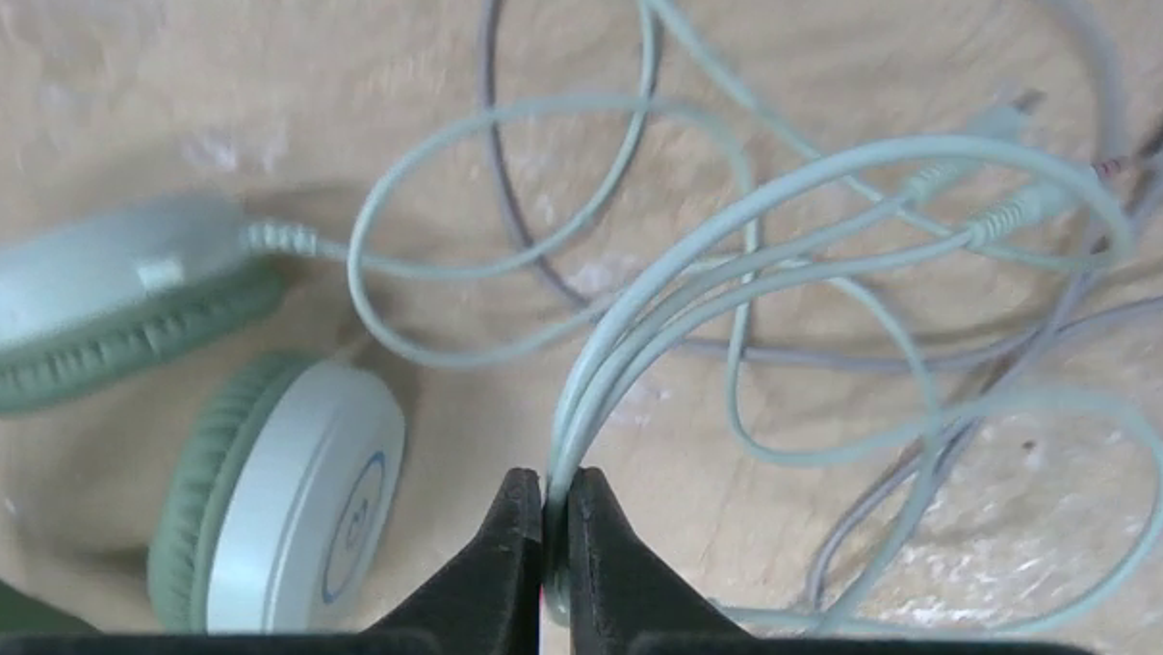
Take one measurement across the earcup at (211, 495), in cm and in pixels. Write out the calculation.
True size ≈ 8.2 cm
Edges: (160, 619), (270, 356)
Size in the image = √((270 - 160)² + (619 - 356)²) = 285 px
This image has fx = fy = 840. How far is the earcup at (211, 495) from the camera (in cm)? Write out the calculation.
Depth = focal length · true size / size in the image = 840 · 8.2 / 285 = 24.2 cm
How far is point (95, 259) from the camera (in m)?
0.250
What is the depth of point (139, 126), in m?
0.319
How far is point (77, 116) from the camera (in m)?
0.323
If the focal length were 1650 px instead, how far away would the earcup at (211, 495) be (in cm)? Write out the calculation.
Depth = focal length · true size / size in the image = 1650 · 8.2 / 285 = 47.5 cm
